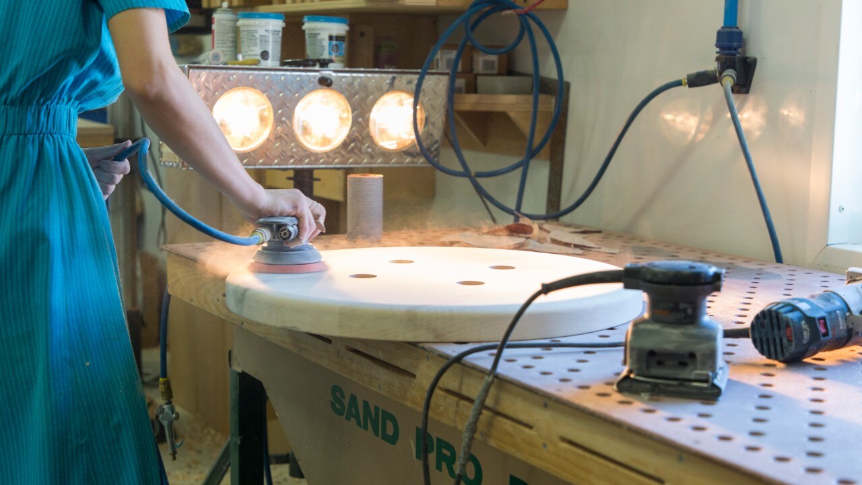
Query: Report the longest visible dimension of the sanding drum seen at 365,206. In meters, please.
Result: Around 0.16 m long.
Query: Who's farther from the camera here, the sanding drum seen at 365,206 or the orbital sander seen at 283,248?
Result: The sanding drum is further away.
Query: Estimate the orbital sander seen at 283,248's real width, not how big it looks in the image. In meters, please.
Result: Approximately 0.16 m.
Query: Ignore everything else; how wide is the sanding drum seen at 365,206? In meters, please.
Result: That'd be about 0.09 m.
